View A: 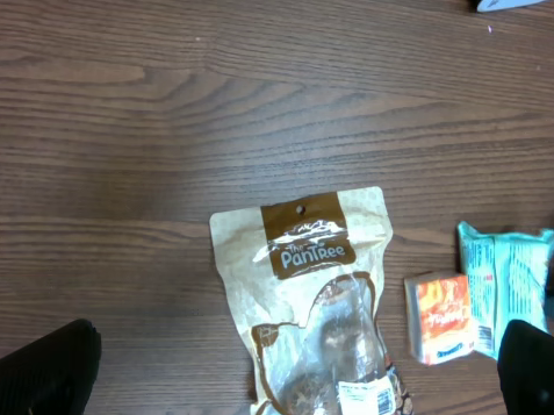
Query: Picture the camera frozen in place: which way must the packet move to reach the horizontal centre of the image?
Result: left
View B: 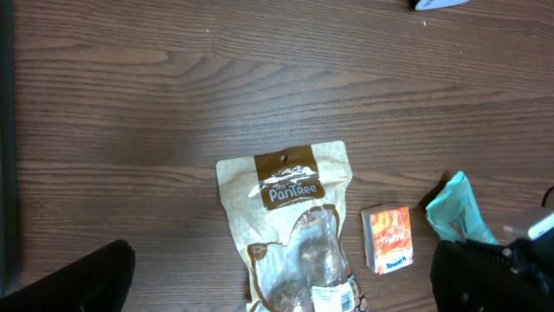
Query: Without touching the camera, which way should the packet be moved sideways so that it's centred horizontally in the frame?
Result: left
